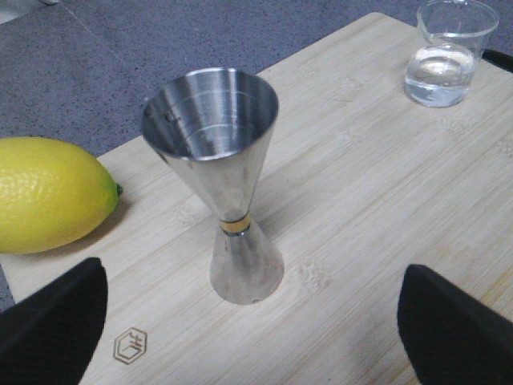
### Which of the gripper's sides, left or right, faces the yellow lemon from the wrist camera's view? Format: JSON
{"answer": "left"}

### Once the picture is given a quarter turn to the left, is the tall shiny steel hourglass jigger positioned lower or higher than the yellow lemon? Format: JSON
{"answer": "higher"}

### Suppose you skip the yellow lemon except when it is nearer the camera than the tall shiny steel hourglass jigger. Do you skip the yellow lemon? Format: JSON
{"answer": "yes"}

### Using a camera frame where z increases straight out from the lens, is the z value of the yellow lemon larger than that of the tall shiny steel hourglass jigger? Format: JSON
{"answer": "yes"}

